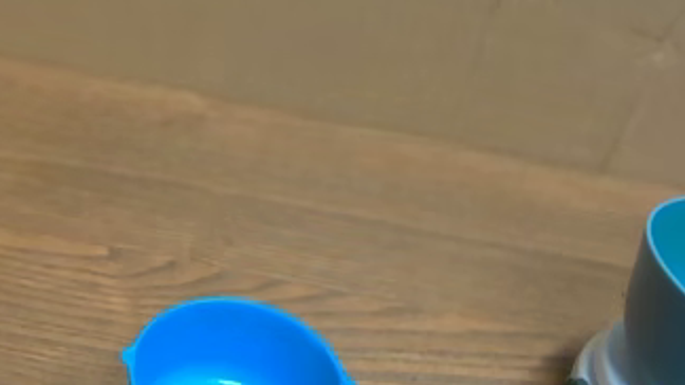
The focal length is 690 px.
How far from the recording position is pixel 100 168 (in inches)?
18.19

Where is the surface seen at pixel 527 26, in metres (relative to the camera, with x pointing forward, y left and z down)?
(0.610, -0.152, -0.140)

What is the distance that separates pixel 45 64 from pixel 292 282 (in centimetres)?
34.6

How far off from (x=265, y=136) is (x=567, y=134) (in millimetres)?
280

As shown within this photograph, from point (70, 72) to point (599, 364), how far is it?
47.0cm

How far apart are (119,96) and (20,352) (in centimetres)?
31.1

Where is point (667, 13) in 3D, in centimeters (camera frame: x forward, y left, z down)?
(61.4, -26.3, -14.8)

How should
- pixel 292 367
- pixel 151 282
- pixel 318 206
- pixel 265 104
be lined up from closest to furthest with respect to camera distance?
pixel 292 367 < pixel 151 282 < pixel 318 206 < pixel 265 104

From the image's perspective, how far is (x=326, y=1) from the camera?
587 mm

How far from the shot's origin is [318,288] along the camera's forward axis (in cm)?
41.0

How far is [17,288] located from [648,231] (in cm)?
30.8

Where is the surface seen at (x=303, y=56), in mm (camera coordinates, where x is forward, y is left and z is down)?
(609, 36, -120)

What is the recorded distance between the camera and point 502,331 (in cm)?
42.2

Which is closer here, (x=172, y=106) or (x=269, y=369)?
(x=269, y=369)

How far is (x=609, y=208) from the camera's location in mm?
606

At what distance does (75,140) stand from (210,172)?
10.5cm

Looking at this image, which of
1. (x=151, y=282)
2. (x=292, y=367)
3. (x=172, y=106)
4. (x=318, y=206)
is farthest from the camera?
(x=172, y=106)

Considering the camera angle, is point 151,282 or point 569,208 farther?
point 569,208

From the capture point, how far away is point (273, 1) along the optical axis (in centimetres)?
58.3

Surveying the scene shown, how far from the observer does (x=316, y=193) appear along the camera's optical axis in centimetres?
50.7

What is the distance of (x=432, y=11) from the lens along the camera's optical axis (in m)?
0.599

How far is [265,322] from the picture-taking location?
30.9 cm

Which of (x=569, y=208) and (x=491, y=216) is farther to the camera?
(x=569, y=208)
